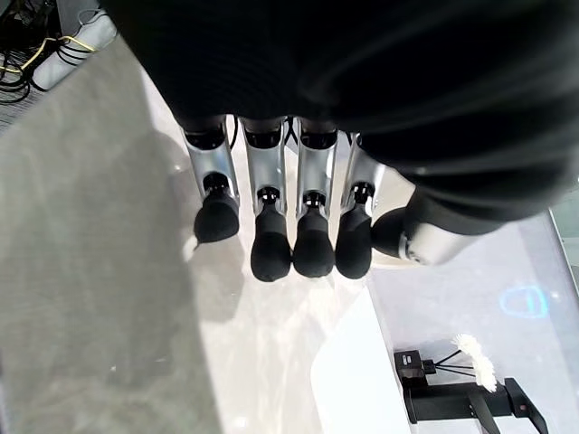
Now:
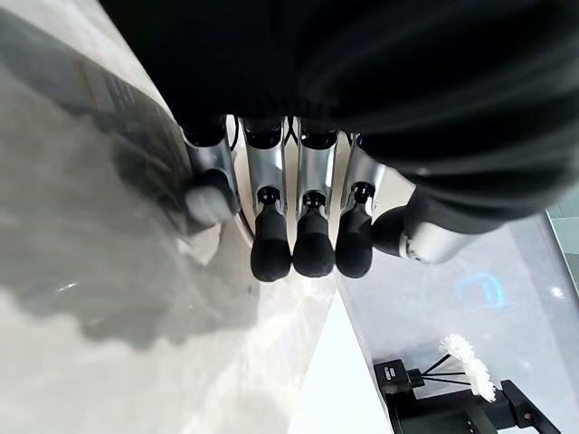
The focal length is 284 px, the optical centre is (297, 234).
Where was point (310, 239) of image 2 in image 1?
on the gripper
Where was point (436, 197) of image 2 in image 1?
on the gripper
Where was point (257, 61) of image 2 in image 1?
on the gripper
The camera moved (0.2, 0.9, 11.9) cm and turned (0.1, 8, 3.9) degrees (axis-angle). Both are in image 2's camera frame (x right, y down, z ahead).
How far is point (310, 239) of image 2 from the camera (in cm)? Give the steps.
In image 1: it moves with the camera, so can't triangulate
Depth ≈ 12.1 cm
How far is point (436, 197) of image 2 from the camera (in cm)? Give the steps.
In image 1: it moves with the camera, so can't triangulate
Depth ≈ 7.5 cm
